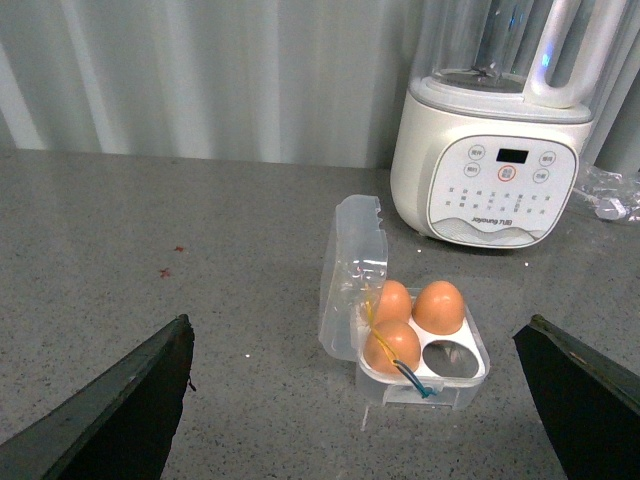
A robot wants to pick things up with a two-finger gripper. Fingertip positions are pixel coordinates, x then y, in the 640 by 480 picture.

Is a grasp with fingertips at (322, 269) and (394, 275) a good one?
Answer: Yes

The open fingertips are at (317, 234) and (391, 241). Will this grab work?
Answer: Yes

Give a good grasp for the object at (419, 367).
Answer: [[302, 253], [412, 258]]

